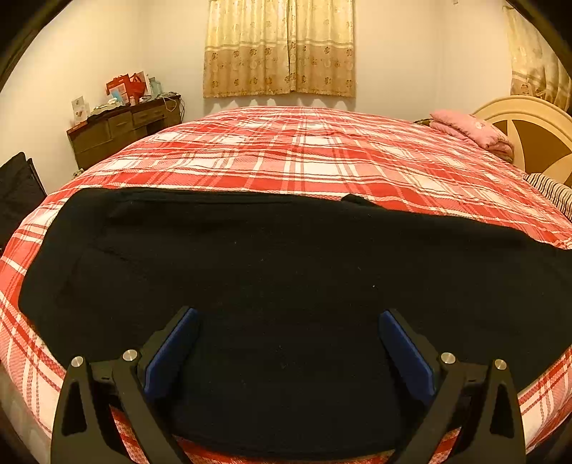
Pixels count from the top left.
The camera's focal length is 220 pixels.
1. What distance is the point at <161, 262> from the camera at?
11.7 cm from the camera.
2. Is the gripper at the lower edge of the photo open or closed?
Open
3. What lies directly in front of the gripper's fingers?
A large piece of black fabric lies directly in front of the gripper's fingers.
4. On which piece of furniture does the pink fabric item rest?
On the bed
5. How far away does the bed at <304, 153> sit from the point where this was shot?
Approximately 31.4 cm.
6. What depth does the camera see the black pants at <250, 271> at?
The depth is 11.7 cm.
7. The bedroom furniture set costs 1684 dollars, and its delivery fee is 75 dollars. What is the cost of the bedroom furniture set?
The bedroom furniture set costs 1684 dollars.
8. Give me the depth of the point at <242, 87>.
It's about 172.2 cm away.
